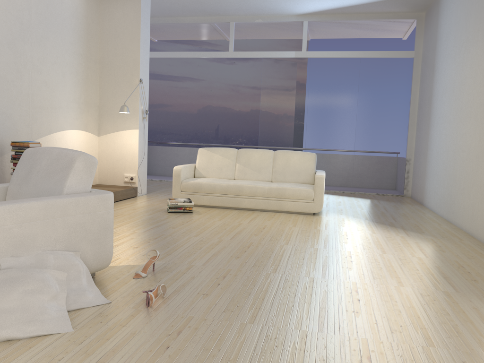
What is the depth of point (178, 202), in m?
5.558
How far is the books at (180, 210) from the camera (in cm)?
558.6
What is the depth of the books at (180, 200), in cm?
557.2
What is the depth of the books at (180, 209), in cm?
558.3
